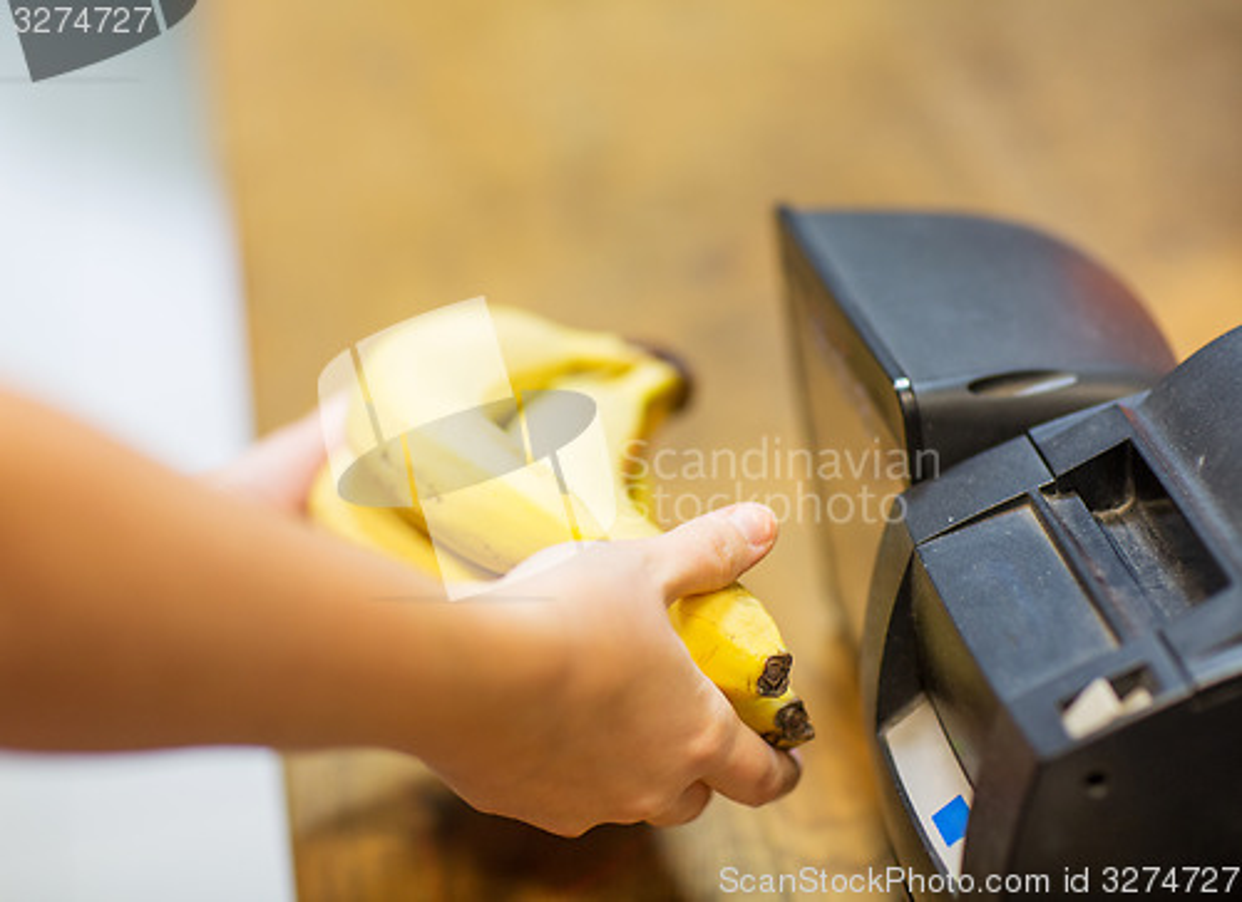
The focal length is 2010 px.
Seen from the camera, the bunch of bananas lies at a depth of 59.1 centimeters.
